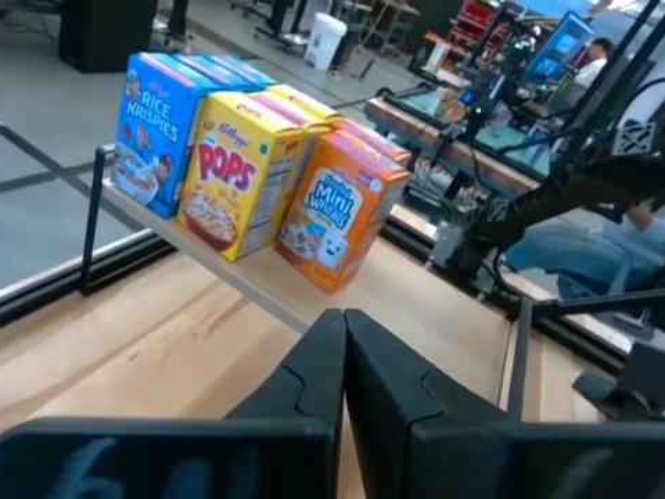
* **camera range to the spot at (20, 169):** 77.4 inches
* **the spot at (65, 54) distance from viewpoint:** 119.2 inches
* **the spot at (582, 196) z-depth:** 23.7 inches
